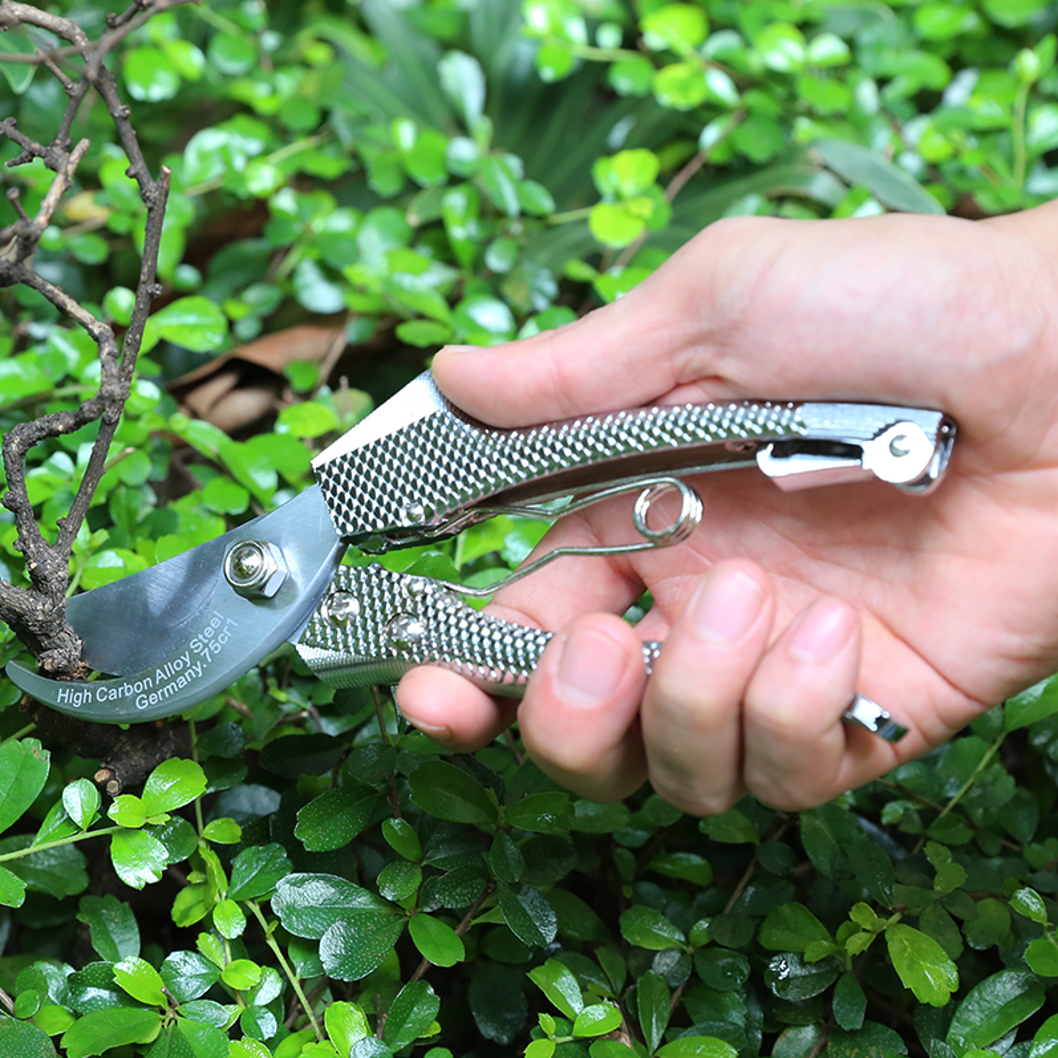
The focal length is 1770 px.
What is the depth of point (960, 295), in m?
0.352
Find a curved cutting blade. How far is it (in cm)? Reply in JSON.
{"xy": [193, 621], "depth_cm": 36.4}
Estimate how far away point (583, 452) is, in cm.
36.3
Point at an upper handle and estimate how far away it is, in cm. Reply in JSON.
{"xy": [588, 453], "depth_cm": 36.3}
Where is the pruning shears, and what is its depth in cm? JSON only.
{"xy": [433, 501], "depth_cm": 37.1}
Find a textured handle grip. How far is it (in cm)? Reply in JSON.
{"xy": [449, 639], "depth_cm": 35.6}
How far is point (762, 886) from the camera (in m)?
0.377
